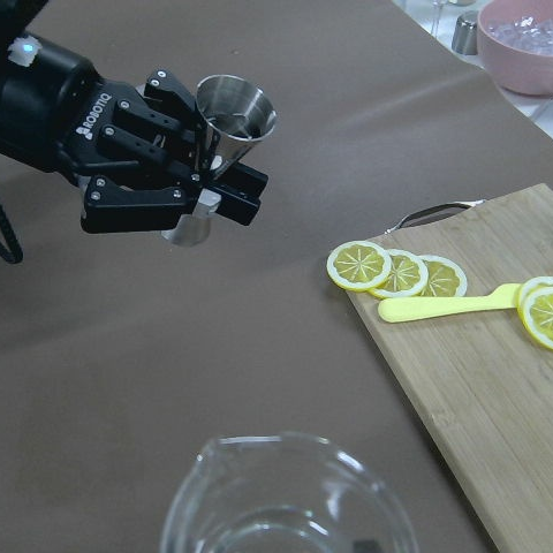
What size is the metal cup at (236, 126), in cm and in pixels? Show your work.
Physical span ≈ 5.0 cm
Opposite edges: (235, 76), (237, 160)
Apparent span = √((237 − 235)² + (160 − 76)²) = 84 px
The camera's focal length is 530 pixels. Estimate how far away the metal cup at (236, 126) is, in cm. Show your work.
Depth = focal length × physical span / apparent span = 530 × 5.0 / 84 = 31.5 cm
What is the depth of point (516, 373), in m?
0.42
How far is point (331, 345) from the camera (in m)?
0.47
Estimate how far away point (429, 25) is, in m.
0.99
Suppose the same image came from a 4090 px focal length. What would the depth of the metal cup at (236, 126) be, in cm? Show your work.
Depth = focal length × physical span / apparent span = 4090 × 5.0 / 84 = 243.5 cm
